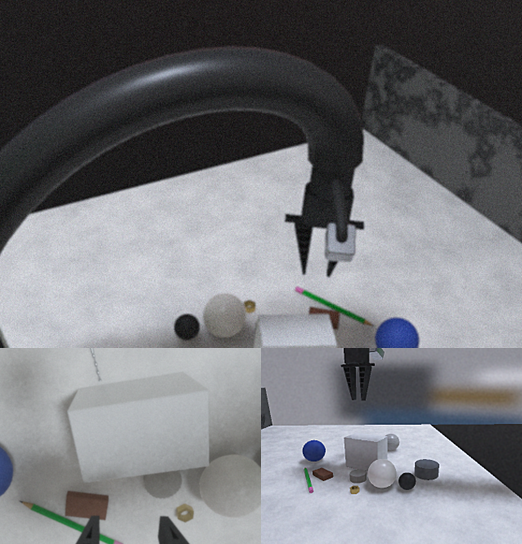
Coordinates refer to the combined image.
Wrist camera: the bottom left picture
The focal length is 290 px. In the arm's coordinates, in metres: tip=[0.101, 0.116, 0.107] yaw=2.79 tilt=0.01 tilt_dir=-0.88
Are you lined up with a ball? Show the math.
Ball: at (233, 486)
Where the gripper would land: (123, 448)
Gap right in the image ≈ 0.109 m
Gap up in the image ≈ -0.050 m
Image right, in the arm's axes = (cos(yaw), sin(yaw)) = (cos(2.79), sin(2.79)) = (-0.939, 0.344)
Image up, in the arm's axes = (-sin(yaw), cos(yaw)) = (-0.344, -0.939)
Move = gap right · image right + gap up · image up = 0.109 · (-0.939, 0.344) + (-0.050) · (-0.344, -0.939) = (-0.085, 0.084) m
New position = tip + move = (0.101, 0.116) + (-0.085, 0.084) = (0.016, 0.200) m
Length of the move = √((-0.085)² + 0.084²) = 0.120 m
Lined up (within 0.02 m)? 0.120 ≥ 0.02, so no
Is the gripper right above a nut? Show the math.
Nut: at (186, 516)
Where the gripper would land: (123, 448)
Gap right in the image ≈ 0.085 m
Gap up in the image ≈ -0.125 m
Image right, in the arm's axes = (cos(yaw), sin(yaw)) = (cos(2.79), sin(2.79)) = (-0.939, 0.344)
Image up, in the arm's axes = (-sin(yaw), cos(yaw)) = (-0.344, -0.939)
Move = gap right · image right + gap up · image up = 0.085 · (-0.939, 0.344) + (-0.125) · (-0.344, -0.939) = (-0.037, 0.147) m
New position = tip + move = (0.101, 0.116) + (-0.037, 0.147) = (0.064, 0.263) m
Length of the move = √((-0.037)² + 0.147²) = 0.152 m
Lined up (within 0.02 m)? 0.152 ≥ 0.02, so no
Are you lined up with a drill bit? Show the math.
Drill bit: at (92, 353)
Where the gripper would land: (123, 448)
Gap right in the image ≈ -0.028 m
Gap up in the image ≈ 0.062 m
Image right, in the arm's axes = (cos(yaw), sin(yaw)) = (cos(2.79), sin(2.79)) = (-0.939, 0.344)
Image up, in the arm's axes = (-sin(yaw), cos(yaw)) = (-0.344, -0.939)
Move = gap right · image right + gap up · image up = -0.028 · (-0.939, 0.344) + 0.062 · (-0.344, -0.939) = (0.005, -0.068) m
New position = tip + move = (0.101, 0.116) + (0.005, -0.068) = (0.106, 0.048) m
Length of the move = √(0.005² + (-0.068)²) = 0.068 m
Lined up (within 0.02 m)? 0.068 ≥ 0.02, so no
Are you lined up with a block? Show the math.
Block: at (85, 505)
Where the gripper would land: (123, 448)
Gap right in the image ≈ -0.038 m
Gap up in the image ≈ -0.102 m
Image right, in the arm's axes = (cos(yaw), sin(yaw)) = (cos(2.79), sin(2.79)) = (-0.939, 0.344)
Image up, in the arm's axes = (-sin(yaw), cos(yaw)) = (-0.344, -0.939)
Move = gap right · image right + gap up · image up = -0.038 · (-0.939, 0.344) + (-0.102) · (-0.344, -0.939) = (0.071, 0.083) m
New position = tip + move = (0.101, 0.116) + (0.071, 0.083) = (0.172, 0.199) m
Length of the move = √(0.071² + 0.083²) = 0.109 m
Lined up (within 0.02 m)? 0.109 ≥ 0.02, so no
